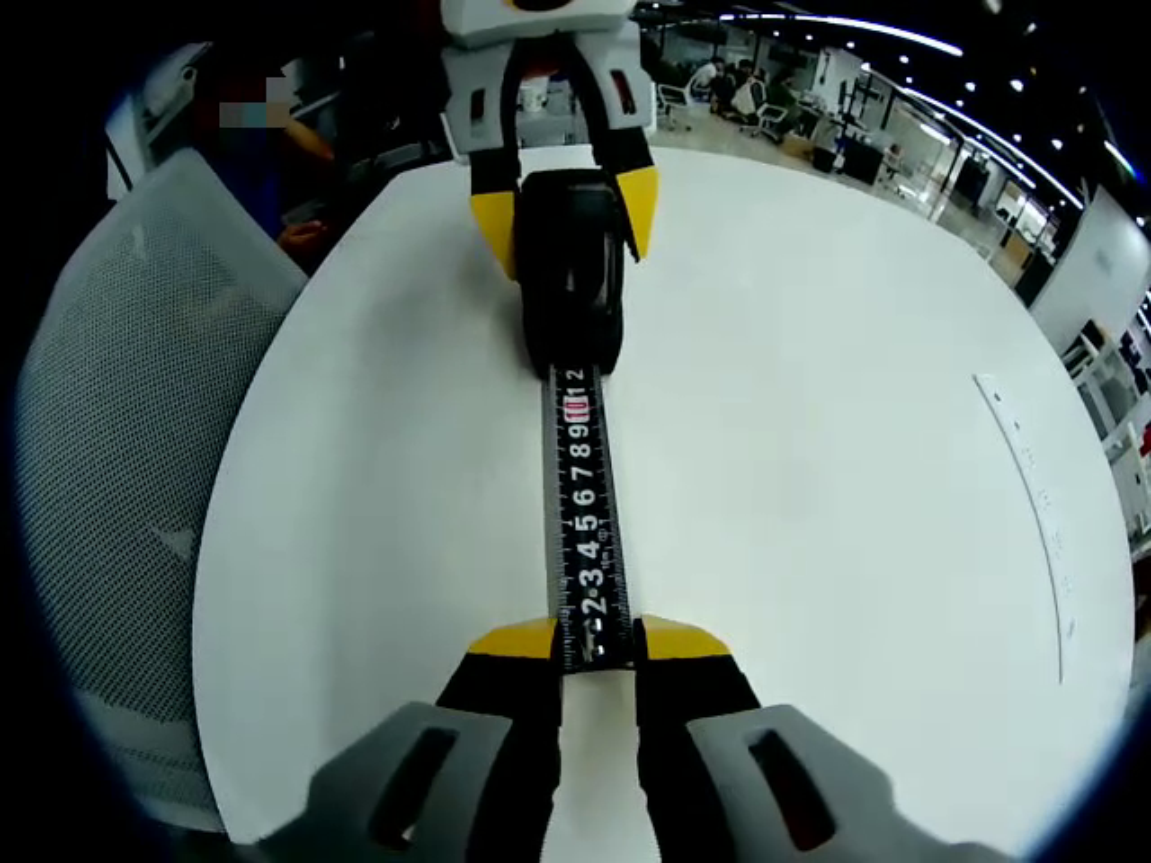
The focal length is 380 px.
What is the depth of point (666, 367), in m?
0.190
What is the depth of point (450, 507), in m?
0.150
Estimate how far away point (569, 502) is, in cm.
13.9
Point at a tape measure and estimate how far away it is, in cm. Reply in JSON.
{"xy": [594, 610], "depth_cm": 11.2}
